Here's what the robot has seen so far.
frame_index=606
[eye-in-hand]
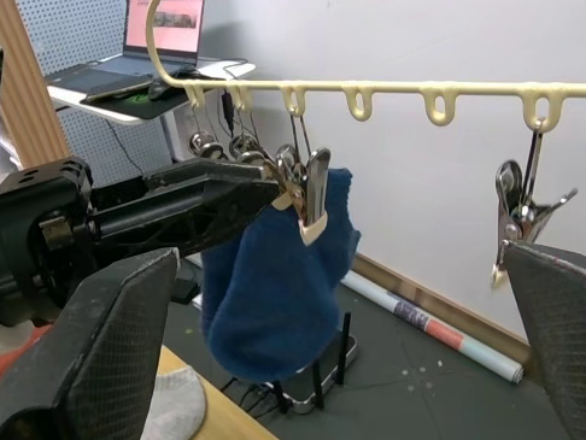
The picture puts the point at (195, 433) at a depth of 0.39 metres.
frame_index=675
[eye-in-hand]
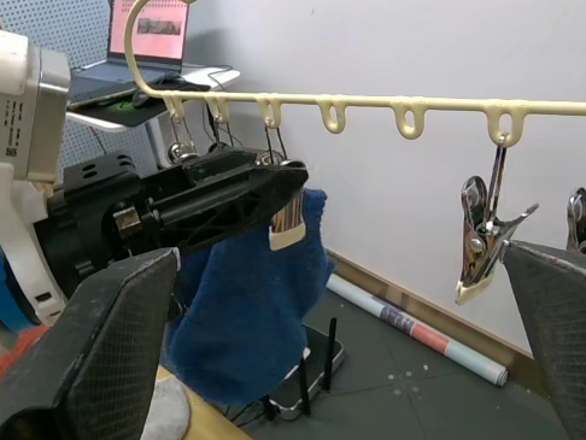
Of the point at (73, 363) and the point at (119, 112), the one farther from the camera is the point at (119, 112).
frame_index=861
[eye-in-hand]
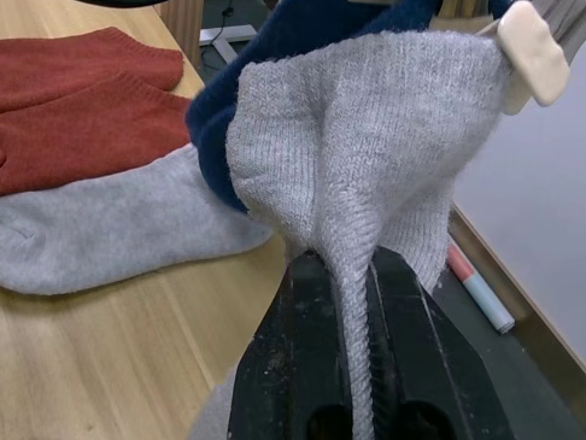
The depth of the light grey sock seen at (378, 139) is 0.09 metres.
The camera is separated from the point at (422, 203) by 0.10 metres.
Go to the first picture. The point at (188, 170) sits 0.18 metres from the camera.
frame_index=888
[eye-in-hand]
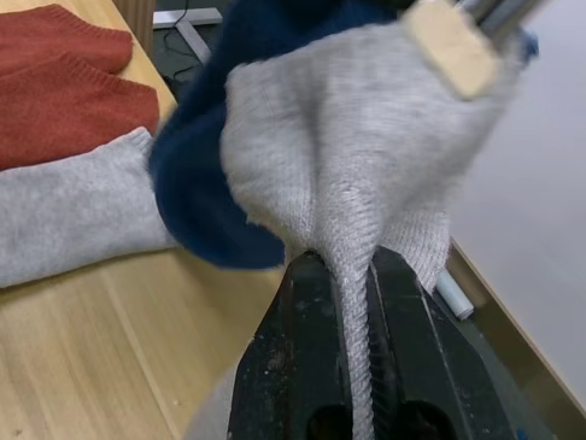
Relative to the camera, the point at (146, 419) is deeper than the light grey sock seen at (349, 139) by 0.16 metres.
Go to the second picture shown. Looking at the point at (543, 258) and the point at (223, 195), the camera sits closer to the point at (543, 258).
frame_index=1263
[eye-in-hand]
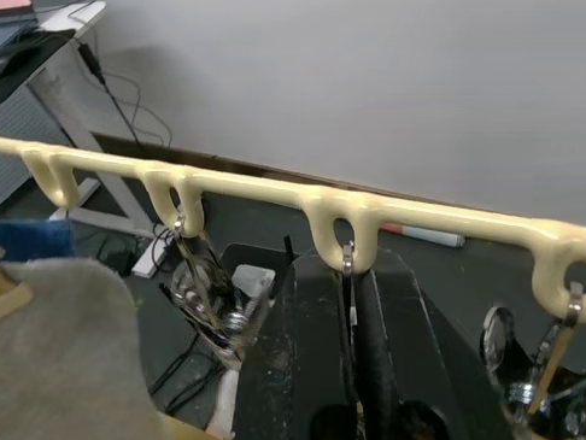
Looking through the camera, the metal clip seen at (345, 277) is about 0.08 metres away.
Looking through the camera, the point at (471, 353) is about 0.07 metres away.
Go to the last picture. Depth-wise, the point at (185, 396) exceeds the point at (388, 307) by 0.97 metres.
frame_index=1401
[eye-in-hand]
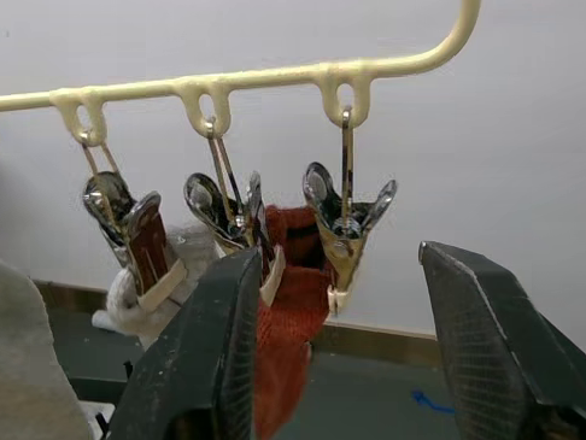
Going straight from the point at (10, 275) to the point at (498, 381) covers 0.22 metres.
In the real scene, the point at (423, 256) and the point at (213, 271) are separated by 0.05 metres, point to point.
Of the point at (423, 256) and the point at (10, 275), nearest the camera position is the point at (423, 256).
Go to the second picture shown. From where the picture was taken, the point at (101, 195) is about 0.18 metres away.
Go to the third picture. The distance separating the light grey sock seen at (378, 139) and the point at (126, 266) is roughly 0.24 metres.
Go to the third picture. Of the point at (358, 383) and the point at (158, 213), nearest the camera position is the point at (358, 383).
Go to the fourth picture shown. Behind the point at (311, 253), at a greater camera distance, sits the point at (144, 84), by 0.29 metres.
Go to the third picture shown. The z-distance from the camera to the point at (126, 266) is 0.30 metres.
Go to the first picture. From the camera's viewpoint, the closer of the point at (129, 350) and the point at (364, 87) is the point at (129, 350).
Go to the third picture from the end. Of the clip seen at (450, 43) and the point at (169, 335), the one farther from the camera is the point at (169, 335).
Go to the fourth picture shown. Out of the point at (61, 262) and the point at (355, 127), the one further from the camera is the point at (61, 262).
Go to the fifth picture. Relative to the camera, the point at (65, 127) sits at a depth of 1.09 metres.
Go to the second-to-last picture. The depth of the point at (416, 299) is 0.08 metres.
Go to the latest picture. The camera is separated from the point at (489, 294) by 0.08 metres.
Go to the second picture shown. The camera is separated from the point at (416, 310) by 1.26 metres.
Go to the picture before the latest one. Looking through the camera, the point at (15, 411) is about 0.19 metres away.
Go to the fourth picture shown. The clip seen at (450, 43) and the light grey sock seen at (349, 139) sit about 0.03 metres from each other.
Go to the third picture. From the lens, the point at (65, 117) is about 0.35 metres away.
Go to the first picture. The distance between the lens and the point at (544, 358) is 0.09 metres.
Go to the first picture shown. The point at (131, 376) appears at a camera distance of 0.08 metres.
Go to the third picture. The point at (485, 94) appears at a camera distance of 0.09 metres.
